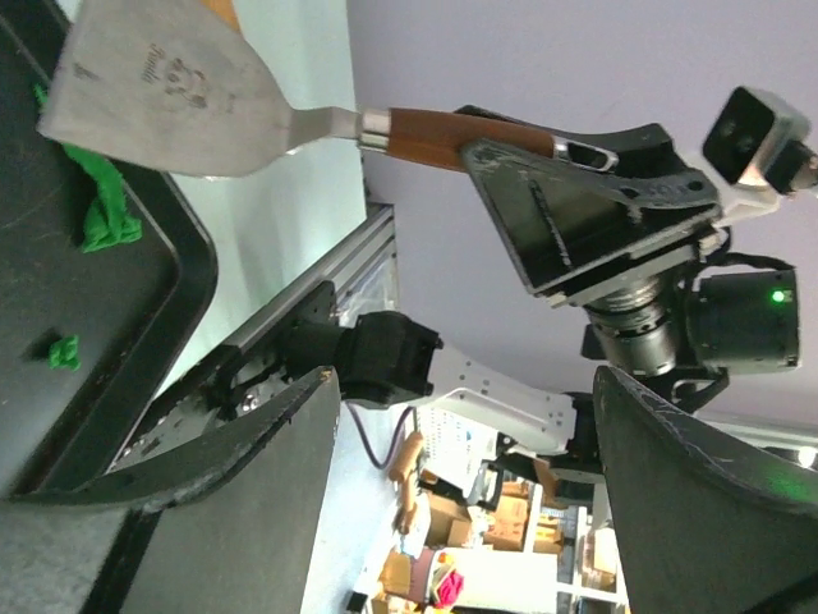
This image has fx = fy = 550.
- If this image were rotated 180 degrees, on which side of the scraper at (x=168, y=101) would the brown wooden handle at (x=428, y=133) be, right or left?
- Left.
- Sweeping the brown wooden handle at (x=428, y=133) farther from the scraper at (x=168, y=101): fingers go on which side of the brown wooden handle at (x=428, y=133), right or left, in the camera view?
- Left.
